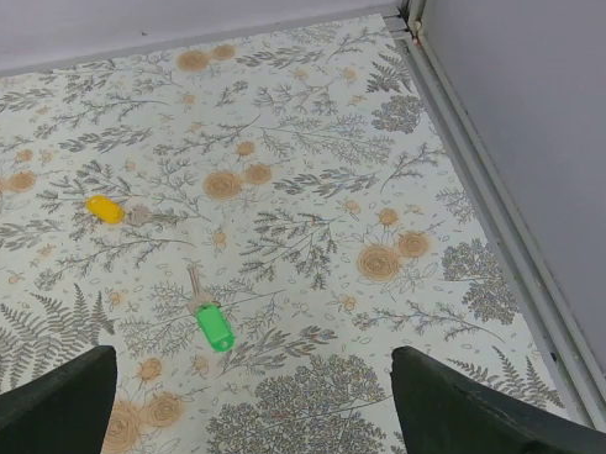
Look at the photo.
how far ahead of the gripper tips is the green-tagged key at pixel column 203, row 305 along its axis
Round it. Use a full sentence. The remaining forward travel before the fingers are even with the green-tagged key at pixel column 203, row 305 is 8 inches.
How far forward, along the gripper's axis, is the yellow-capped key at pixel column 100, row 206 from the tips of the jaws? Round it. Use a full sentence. Ignoring sideways offset, the yellow-capped key at pixel column 100, row 206 is ahead of the fingertips along the tool axis by 12 inches.
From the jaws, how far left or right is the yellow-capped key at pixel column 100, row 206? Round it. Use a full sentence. The side-to-side move that centers the gripper on the yellow-capped key at pixel column 100, row 206 is 6 inches left.
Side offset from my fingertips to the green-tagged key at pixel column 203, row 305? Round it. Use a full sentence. To be in line with the green-tagged key at pixel column 203, row 305, the fingertips should slide 2 inches left.
